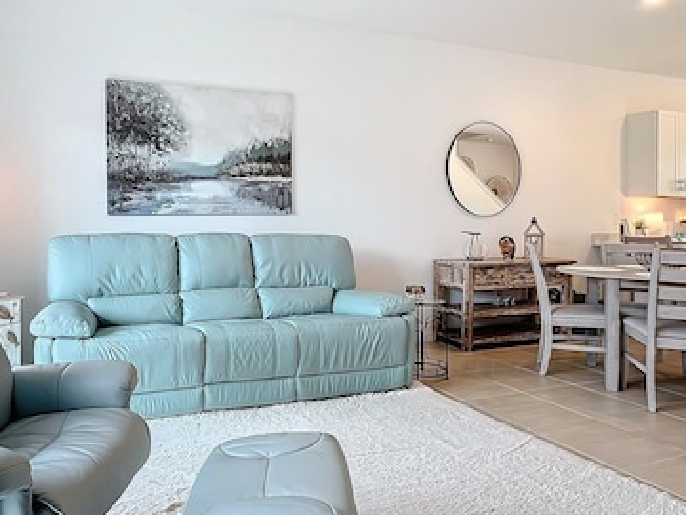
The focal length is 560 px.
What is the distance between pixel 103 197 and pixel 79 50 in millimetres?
1054

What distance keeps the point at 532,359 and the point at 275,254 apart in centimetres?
228

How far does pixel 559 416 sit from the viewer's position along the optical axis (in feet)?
11.3

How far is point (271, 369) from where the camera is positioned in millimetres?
3331

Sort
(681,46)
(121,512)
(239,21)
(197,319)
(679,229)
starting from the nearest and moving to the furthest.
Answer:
1. (121,512)
2. (197,319)
3. (239,21)
4. (681,46)
5. (679,229)

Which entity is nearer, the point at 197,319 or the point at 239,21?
the point at 197,319

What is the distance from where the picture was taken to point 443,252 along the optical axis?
5.30 m

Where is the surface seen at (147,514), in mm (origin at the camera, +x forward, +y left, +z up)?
(2031, 735, -952)

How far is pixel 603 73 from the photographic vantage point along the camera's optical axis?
6203 millimetres

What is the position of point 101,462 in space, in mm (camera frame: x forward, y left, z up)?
(1470, 666, -562)

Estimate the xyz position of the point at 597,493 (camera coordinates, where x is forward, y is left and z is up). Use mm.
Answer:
(2500, -983, -933)

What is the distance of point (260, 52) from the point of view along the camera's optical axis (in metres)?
4.29

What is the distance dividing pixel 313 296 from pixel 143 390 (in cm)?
137

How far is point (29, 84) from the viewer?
3.48 meters

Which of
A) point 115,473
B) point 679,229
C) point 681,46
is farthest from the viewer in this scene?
point 679,229

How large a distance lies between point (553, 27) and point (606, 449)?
3430 mm

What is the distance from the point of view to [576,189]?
6.11 meters

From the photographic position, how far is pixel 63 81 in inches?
141

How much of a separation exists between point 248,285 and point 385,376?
1.09 meters

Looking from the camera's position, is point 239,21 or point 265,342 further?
point 239,21

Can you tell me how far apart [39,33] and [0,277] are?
1708mm

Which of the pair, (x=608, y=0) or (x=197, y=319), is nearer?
(x=197, y=319)

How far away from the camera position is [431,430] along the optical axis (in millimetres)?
3090
